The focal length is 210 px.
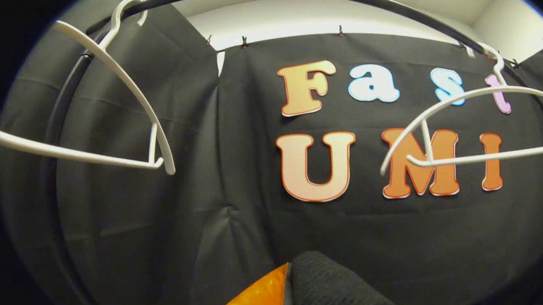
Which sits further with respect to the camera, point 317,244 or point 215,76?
point 215,76

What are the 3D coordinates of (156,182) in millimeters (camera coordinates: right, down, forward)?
(-395, 103, 615)

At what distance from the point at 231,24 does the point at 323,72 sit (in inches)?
36.06

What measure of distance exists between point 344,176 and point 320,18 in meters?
1.186

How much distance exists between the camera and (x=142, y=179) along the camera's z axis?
0.560 meters

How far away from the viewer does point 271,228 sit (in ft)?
2.871

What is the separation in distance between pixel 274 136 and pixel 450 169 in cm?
81.0

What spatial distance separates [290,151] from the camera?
888 mm

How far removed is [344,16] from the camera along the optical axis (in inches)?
41.34

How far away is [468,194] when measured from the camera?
1.816 ft

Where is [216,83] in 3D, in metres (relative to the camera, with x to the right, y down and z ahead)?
(-0.312, -0.428, 1.047)

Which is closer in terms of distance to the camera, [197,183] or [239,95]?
[197,183]

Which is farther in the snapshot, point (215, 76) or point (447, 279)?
point (215, 76)

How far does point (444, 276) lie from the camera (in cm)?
50.6

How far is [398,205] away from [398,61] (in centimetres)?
82.1

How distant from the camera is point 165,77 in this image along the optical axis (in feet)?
2.254

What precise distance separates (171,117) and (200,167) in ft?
0.876

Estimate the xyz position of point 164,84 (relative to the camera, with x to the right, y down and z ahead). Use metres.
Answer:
(-0.421, -0.303, 0.682)

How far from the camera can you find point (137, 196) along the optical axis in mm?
528

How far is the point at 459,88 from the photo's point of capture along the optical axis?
2.117 ft

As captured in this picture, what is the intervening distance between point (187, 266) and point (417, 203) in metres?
0.946
